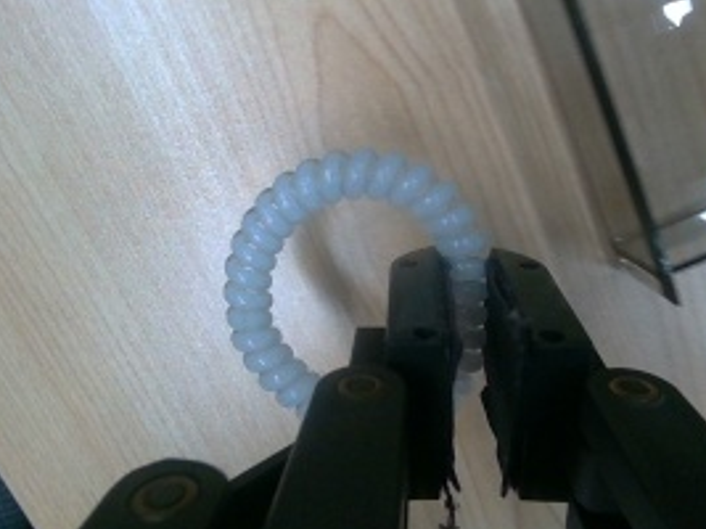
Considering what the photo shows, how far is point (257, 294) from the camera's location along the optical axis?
0.102m

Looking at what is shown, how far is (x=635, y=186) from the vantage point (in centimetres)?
10.5

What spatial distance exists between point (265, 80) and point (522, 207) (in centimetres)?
6.7

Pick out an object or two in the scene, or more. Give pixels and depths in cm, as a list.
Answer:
- wooden table [46,128]: 14.0 cm

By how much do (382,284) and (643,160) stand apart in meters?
0.070

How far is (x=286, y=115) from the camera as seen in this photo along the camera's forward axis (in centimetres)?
13.6

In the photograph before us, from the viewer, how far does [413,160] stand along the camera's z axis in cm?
13.6

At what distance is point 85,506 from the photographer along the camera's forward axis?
0.532 feet

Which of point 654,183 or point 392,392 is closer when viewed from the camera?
point 392,392

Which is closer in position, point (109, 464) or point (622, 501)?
point (622, 501)

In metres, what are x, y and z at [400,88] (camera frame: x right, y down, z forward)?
(0.011, -0.041, 0.133)

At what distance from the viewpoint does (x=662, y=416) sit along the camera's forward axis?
6.4 centimetres

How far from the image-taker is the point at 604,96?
4.02 inches

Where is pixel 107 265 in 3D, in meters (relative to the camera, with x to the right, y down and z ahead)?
(-0.060, 0.000, 0.146)

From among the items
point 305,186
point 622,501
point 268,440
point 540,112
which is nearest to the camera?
point 622,501

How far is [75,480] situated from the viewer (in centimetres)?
16.0

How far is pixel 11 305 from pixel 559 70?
14.5 centimetres
